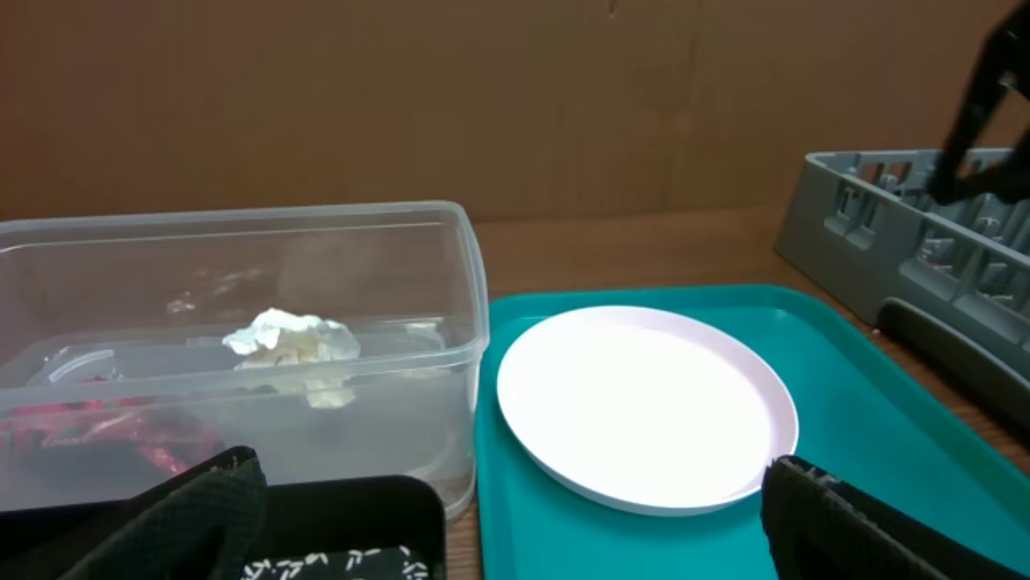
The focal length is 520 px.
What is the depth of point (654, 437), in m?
0.32
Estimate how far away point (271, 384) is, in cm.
22.0
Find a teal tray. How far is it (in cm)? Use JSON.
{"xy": [881, 434], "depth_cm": 33.0}
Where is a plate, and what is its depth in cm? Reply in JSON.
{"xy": [649, 410], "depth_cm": 34.0}
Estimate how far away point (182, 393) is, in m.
0.21
